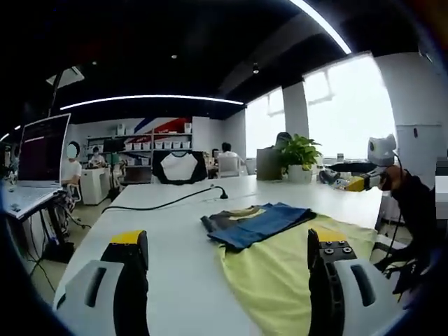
**What distance is the pale yellow template sheet at (287,276) from the camera at?**
around 174 millimeters

**What distance is the small microphone at (223,195) from the camera at?**
around 668 millimeters

**What distance is the potted plant at (299,157) from the camera at?**
around 979 millimeters

**What distance is the folded dark blue garment at (255,225) from the camera at?**
around 378 millimeters

